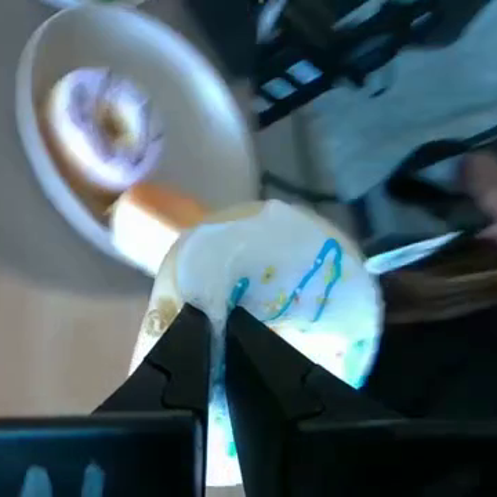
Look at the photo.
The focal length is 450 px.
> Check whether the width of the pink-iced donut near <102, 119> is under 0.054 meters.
no
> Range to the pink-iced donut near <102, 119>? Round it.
Depth: 0.29 meters.
